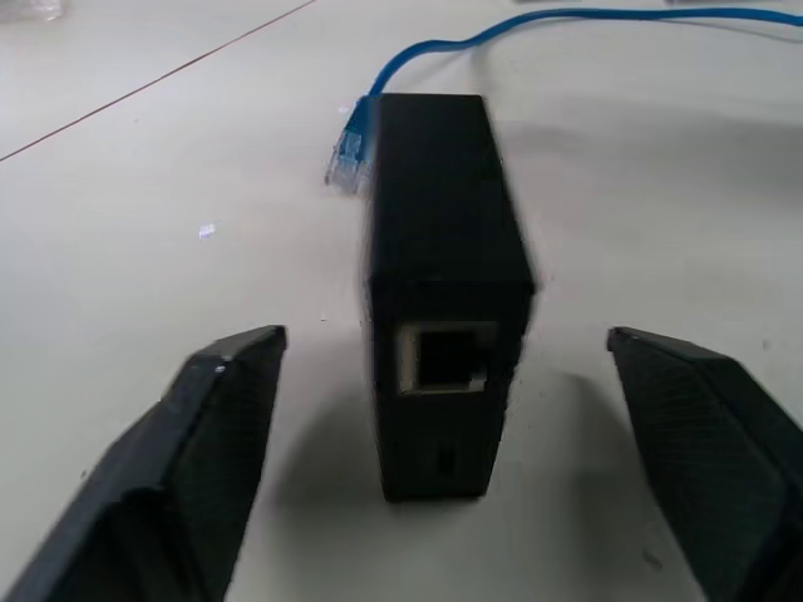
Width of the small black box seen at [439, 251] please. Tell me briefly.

In reality, the small black box seen at [439, 251] is 2.0 cm wide.

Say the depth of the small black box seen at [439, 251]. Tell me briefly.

The camera is separated from the small black box seen at [439, 251] by 6.3 cm.

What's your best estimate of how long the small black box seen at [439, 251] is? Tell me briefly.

The estimate for the length of the small black box seen at [439, 251] is 7.2 cm.

